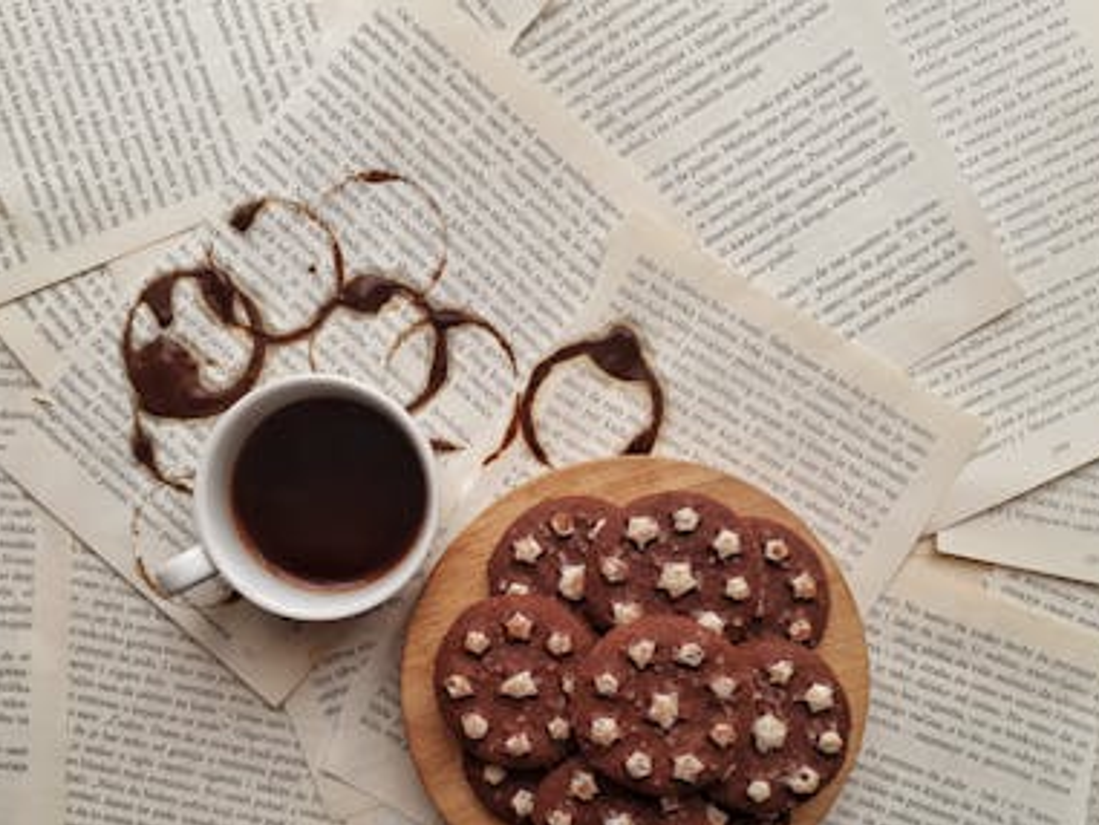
> Tell me the width of the chocolate cookie with white chunks at (664, 705) in the real world. Reply in plain English.
Width-wise, the chocolate cookie with white chunks at (664, 705) comes in at 5.8 centimetres.
> Do you know how wide the white ceramic mug at (243, 555) is? Reply in plain English.
The real-world width of the white ceramic mug at (243, 555) is close to 7.6 centimetres.
